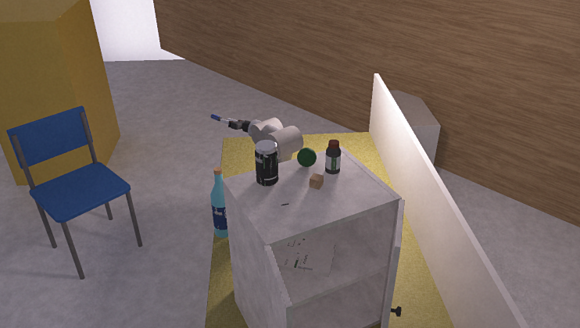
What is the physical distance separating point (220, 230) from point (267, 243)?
0.776 meters

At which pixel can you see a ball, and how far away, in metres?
[306, 157], 1.335 metres

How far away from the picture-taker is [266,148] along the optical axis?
1.232m

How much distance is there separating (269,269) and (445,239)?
0.723 m

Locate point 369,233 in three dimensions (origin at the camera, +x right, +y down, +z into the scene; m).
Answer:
(0.240, 0.212, 1.421)

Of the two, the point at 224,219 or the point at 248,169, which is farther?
the point at 248,169

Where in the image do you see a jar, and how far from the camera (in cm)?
(266,162), 124.4 cm

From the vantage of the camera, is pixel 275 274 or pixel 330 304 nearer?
pixel 275 274

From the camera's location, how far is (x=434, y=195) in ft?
5.311

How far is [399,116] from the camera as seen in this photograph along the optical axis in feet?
6.523

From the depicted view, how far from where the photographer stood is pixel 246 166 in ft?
7.498

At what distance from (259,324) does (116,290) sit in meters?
1.663

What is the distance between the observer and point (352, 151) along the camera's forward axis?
2399 mm

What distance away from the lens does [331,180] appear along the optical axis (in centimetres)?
131.6

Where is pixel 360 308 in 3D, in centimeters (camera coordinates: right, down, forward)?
(23.2, 47.3, 154.4)

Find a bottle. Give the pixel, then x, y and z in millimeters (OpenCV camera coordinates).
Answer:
(219, 205), at (-265, 154, 1773)

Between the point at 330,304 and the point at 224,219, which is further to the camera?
the point at 224,219

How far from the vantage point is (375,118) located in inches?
94.85

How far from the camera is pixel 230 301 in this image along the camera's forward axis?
1.595 m

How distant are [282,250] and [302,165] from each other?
0.874ft
